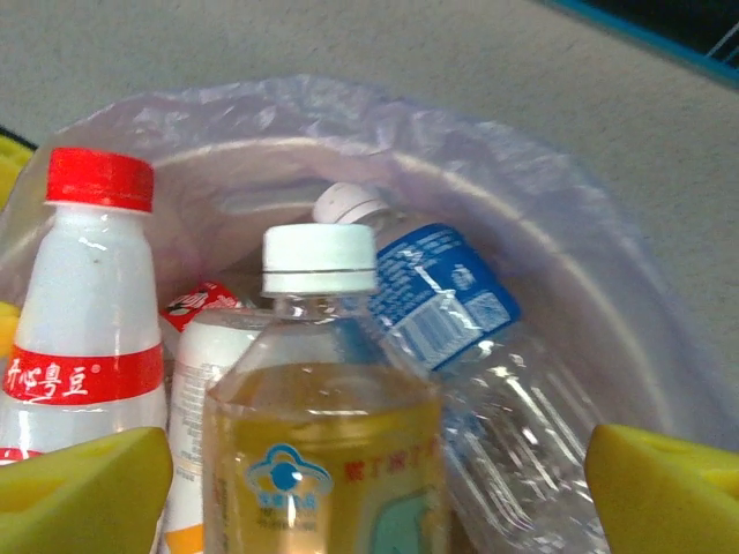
The blue-label bottle seen at (446, 296) is placed, relative to the white-capped amber bottle seen at (322, 404), to the right in this shot.
The way the white-capped amber bottle seen at (322, 404) must go, vertically in the frame, to land at the blue-label bottle seen at (446, 296) is up.
